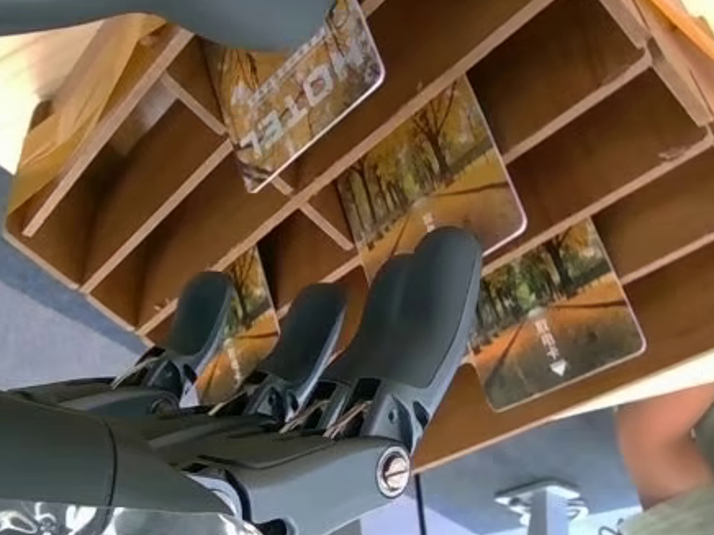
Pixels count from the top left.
Give the 3D distance separating the surface at 72,257 and the surface at 557,264. Reply in plain English. -> About 178 mm, straight-line.
What's the depth of the surface at 72,257 in this frame? Reply in plain English. -> 278 mm, roughly.
Depth of the surface at 531,305 from the viewer? Reply in plain English. -> Around 246 mm.
How far into the scene is the surface at 524,269, counting from the camera? Reply in plain English. -> 249 mm.
What's the 3D distance the surface at 524,269 to the surface at 551,319? Reply in plain English. -> I'd say 19 mm.
